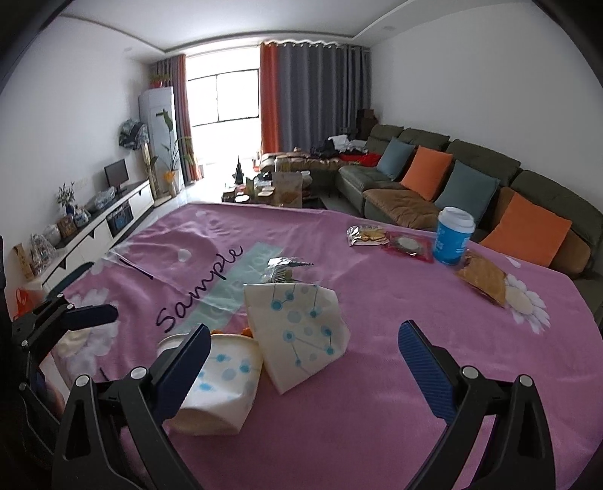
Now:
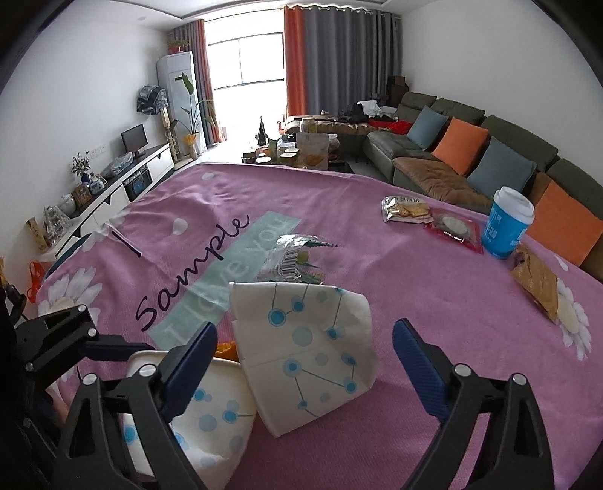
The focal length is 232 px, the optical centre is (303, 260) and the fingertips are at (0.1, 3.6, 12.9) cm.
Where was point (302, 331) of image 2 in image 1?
[293, 313]
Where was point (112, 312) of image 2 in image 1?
[133, 321]
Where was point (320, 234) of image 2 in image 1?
[300, 256]
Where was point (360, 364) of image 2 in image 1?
[334, 334]
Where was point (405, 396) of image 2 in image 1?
[373, 360]
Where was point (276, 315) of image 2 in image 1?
[275, 304]
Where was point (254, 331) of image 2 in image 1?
[262, 313]
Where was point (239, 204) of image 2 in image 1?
[232, 237]
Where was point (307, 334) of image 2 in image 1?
[297, 315]
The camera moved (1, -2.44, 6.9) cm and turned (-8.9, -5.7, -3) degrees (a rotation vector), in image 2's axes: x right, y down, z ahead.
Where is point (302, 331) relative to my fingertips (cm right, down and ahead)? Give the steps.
In image 1: (293, 313)
Lens distortion: small
Without the rotation = (293, 313) rotated by (8.9, 5.7, 3) degrees = (314, 276)
Disparity in y = 276 - 331 = -55 px
Pixels from centre = 276 - 260 = 16 px
Depth = (focal length · move down - pixels from centre · move ahead) / disparity = (232 · (-2.44) - 16 · 6.9) / (-55) = (-566.08 - 110.4) / (-55) = -676.48 / (-55) = 12.3 cm
Right of the camera = (x - centre x) · depth / focal length = (302 - 303) · 12.3 / 232 = -0.1 cm
Down from the camera = (y - centre y) · depth / focal length = (331 - 260) · 12.3 / 232 = 3.8 cm
From the fingertips = (right, down, depth) - fingertips = (-0.1, 3.8, 12.3) - (0.1, 3.6, 12.9) = (-0.2, 0.2, -0.6) cm
Between the fingers? yes
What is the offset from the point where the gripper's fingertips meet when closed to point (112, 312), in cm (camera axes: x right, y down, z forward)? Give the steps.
In image 1: (133, 321)
Lens distortion: too large to triangulate
Depth by eye ≈ 16.7 cm
Right of the camera ≈ -18.9 cm
Down from the camera ≈ 5.1 cm
From the fingertips = (right, down, depth) - fingertips = (-18.9, 5.1, 16.7) - (0.1, 3.6, 12.9) = (-19.0, 1.5, 3.8) cm
Between the fingers? no
